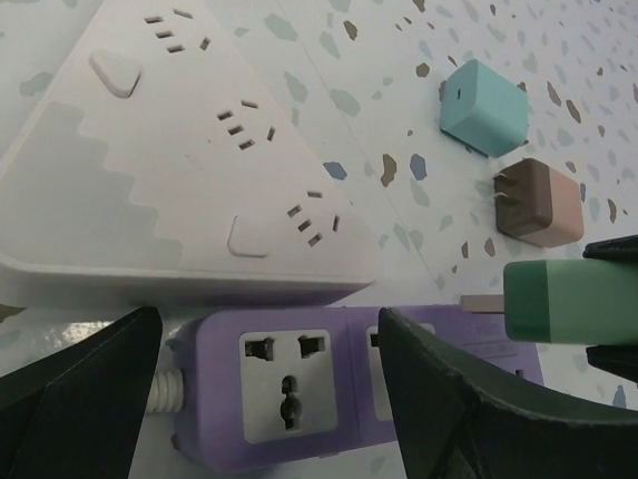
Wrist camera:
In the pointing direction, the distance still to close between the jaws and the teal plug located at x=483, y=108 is 5 inches.
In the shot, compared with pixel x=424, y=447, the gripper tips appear higher.
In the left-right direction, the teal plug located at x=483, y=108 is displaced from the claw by 4 inches to the right.
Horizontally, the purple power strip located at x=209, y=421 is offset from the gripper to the left.
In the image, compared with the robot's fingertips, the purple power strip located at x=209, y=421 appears lower.
